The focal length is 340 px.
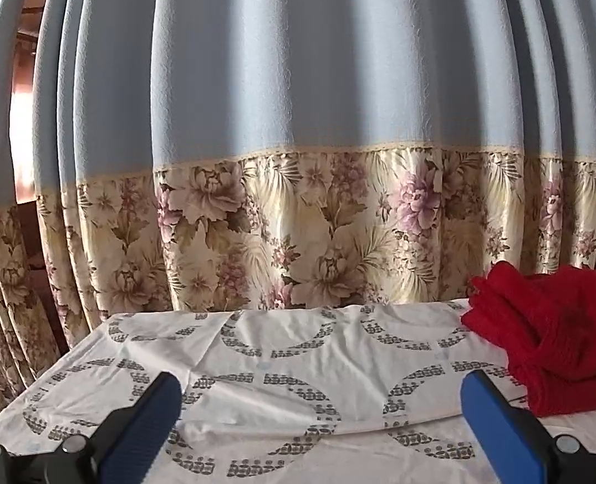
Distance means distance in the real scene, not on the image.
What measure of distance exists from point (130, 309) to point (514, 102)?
0.921 meters

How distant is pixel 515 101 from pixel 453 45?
175 millimetres

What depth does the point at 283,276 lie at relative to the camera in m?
0.628

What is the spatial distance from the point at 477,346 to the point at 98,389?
45.6 cm

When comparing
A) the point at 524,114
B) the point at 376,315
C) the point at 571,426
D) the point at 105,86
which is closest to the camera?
the point at 571,426

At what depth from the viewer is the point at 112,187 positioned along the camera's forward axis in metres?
0.669

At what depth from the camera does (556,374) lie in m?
0.218

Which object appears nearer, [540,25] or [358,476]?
[358,476]

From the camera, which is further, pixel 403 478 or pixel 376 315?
pixel 376 315

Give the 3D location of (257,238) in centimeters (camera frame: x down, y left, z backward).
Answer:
(-0.8, 8.3, -70.0)

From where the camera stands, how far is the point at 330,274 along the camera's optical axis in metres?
0.681

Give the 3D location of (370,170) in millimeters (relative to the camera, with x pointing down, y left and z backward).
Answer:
(-141, -140, -648)

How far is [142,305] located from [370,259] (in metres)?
0.537

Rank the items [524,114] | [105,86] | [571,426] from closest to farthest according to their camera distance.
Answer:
[571,426]
[524,114]
[105,86]

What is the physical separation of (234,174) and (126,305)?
1.272 feet

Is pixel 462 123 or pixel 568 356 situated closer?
pixel 568 356

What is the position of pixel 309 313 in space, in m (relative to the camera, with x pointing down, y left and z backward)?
(0.103, -0.016, -0.486)

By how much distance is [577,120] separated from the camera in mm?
509

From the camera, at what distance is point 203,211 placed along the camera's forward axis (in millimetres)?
693

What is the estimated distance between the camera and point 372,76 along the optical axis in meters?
0.588

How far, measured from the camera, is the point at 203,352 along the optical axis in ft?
1.344

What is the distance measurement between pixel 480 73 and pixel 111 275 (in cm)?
88.8

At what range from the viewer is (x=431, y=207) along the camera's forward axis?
22.47 inches
